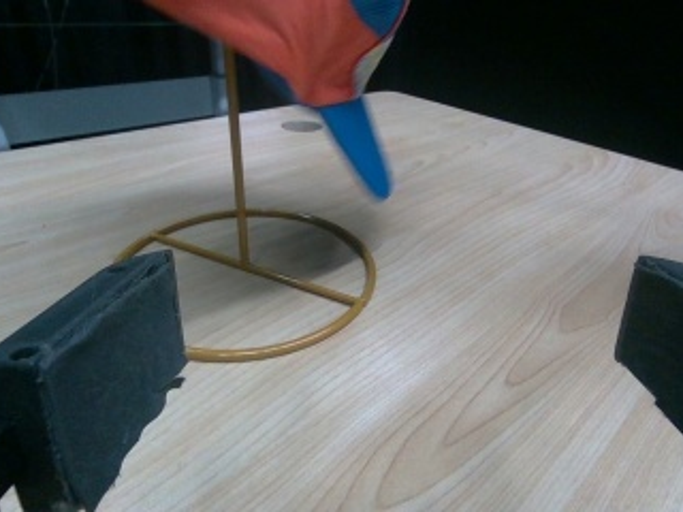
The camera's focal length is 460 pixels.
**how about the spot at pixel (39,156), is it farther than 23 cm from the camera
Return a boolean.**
True

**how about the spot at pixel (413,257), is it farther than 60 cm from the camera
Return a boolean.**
False

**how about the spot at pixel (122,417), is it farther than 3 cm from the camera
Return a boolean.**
True

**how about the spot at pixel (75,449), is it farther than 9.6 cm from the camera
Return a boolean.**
False

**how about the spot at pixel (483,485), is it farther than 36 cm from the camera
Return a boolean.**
False

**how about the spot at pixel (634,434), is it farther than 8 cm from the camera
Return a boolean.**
True

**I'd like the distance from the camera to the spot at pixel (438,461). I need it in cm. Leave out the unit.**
17.7

